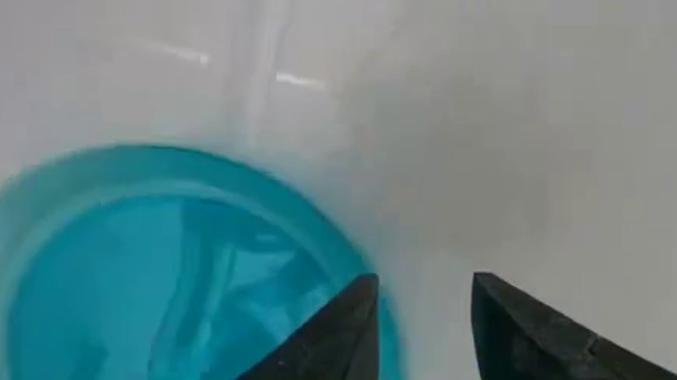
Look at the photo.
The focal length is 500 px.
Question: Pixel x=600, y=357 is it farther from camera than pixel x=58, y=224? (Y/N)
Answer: N

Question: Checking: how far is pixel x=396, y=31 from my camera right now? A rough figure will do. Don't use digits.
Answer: six inches

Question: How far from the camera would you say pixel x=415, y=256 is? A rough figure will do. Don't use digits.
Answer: seven inches

